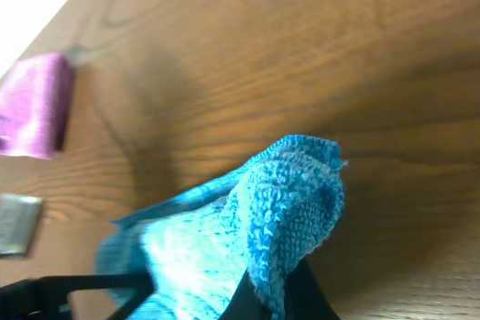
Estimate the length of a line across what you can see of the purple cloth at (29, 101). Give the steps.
Actual size ~ 13.9 cm
Opposite edges: (24, 155), (35, 57)
Size in the image = sqrt((35 - 24)**2 + (155 - 57)**2) = 99 px
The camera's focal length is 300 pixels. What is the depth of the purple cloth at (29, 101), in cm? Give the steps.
Depth = focal length * actual size / size in the image = 300 * 13.9 / 99 = 42.1 cm
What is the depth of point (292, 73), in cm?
19.8
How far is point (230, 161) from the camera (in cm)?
22.5
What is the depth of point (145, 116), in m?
0.30
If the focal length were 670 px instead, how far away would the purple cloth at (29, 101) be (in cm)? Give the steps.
Depth = focal length * actual size / size in the image = 670 * 13.9 / 99 = 94.1 cm
